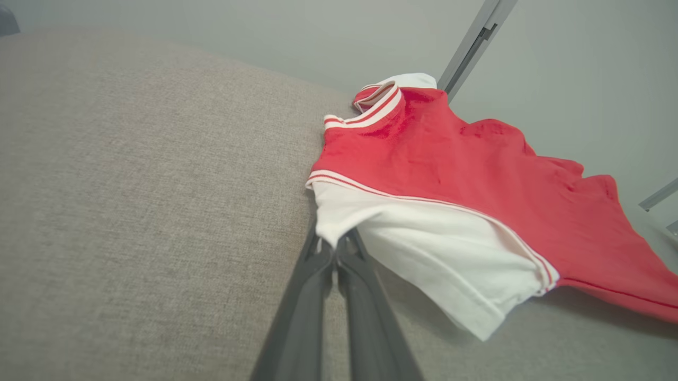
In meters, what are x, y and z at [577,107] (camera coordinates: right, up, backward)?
(0.659, 0.262, -0.691)

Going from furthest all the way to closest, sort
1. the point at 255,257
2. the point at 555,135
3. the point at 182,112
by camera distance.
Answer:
the point at 555,135, the point at 182,112, the point at 255,257

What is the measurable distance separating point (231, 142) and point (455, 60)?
0.626m

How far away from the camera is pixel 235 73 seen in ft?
0.941

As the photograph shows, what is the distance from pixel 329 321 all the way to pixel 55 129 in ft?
0.673

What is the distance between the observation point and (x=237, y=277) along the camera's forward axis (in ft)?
0.417

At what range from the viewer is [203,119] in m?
0.202

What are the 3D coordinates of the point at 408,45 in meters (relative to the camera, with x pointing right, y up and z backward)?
(0.157, 0.358, -0.584)

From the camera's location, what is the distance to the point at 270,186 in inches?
6.81

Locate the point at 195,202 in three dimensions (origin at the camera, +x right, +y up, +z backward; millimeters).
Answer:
(-83, -1, -147)

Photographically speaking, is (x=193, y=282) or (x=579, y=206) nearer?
(x=193, y=282)

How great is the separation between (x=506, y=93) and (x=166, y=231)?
2.669 ft

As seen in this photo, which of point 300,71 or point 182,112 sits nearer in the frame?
point 182,112

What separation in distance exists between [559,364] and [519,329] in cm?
3.1

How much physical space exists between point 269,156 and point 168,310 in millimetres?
119

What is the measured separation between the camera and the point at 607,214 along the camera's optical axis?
0.814 feet

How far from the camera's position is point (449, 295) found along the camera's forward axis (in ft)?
0.410

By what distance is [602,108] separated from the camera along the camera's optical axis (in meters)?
0.692

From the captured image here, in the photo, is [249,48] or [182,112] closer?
[182,112]

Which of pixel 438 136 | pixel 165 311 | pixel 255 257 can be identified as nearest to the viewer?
pixel 165 311

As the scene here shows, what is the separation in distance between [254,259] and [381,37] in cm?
60.5

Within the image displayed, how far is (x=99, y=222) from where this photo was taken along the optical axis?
0.405 feet

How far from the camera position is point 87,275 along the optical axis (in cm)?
10.7
